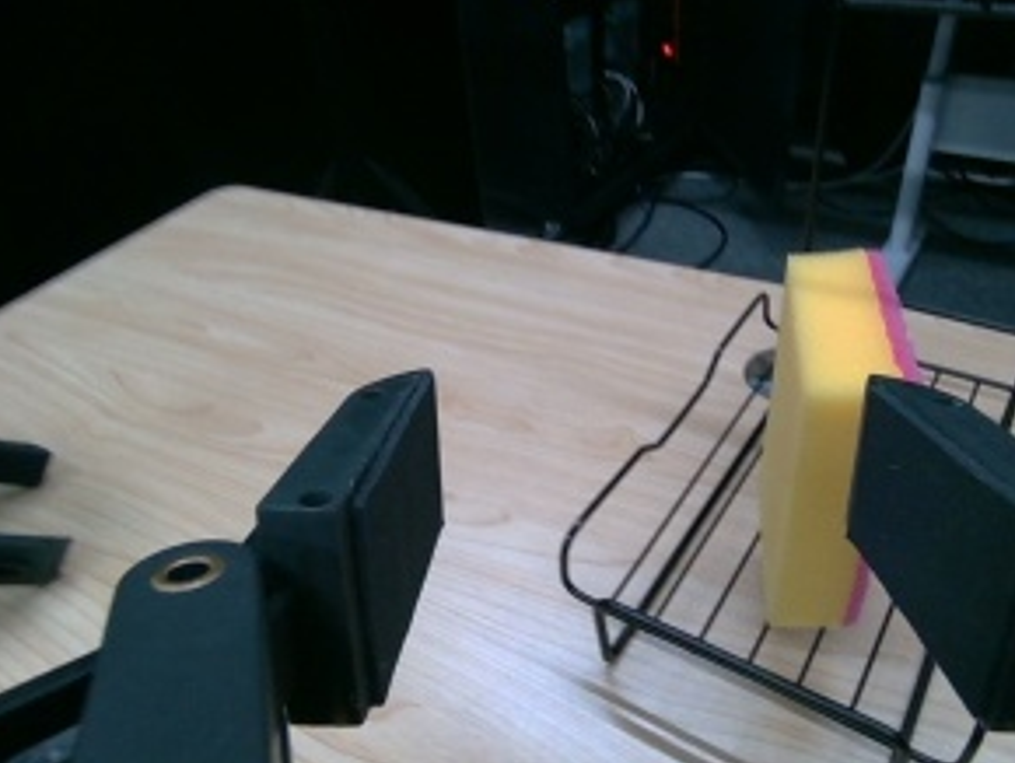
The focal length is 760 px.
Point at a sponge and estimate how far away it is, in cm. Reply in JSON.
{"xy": [824, 442], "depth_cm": 20.5}
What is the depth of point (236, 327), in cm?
51.5
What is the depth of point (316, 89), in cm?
146.0
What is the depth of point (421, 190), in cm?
168.4
